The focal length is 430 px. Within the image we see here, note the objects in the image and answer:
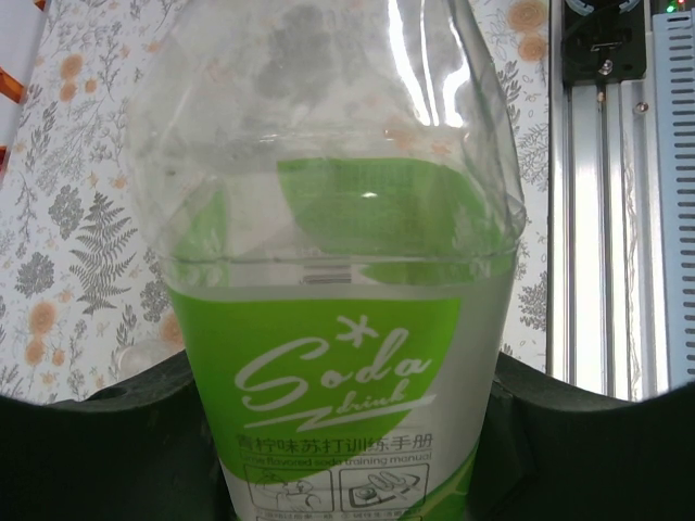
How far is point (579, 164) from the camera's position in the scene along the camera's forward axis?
0.401m

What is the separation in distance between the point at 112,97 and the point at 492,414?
0.654 meters

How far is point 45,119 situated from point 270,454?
2.327 ft

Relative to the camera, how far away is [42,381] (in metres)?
0.504

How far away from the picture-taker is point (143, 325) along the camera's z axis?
19.06 inches

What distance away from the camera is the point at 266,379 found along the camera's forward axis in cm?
6.2

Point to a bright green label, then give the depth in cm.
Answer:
[348,327], 5.8 cm

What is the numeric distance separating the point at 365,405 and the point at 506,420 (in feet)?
0.083

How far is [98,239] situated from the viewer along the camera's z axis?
527mm

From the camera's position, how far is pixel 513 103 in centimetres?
42.9

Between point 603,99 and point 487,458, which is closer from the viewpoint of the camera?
point 487,458

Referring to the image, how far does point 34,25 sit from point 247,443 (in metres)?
0.863

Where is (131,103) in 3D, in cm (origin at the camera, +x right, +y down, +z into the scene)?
(-27.0, -20.2, 53.9)

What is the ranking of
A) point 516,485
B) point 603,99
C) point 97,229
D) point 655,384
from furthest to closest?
point 97,229 > point 603,99 > point 655,384 > point 516,485

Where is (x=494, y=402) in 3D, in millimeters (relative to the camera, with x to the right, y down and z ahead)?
(27, 25, 74)

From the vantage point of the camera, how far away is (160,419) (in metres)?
0.064

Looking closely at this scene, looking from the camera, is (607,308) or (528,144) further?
(528,144)

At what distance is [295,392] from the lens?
6.3 cm
